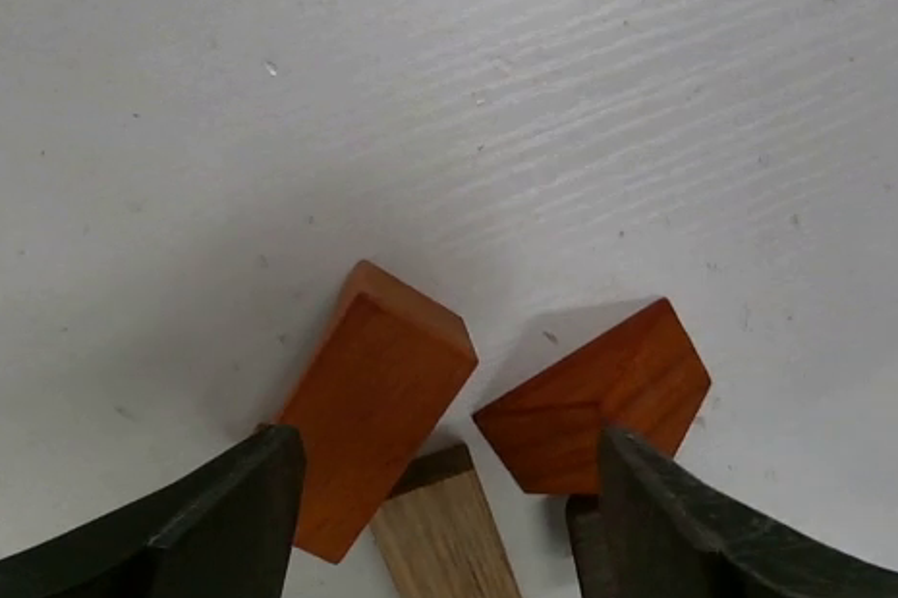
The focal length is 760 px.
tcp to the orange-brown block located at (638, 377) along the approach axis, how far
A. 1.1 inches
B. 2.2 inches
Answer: A
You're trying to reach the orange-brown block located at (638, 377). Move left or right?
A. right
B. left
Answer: A
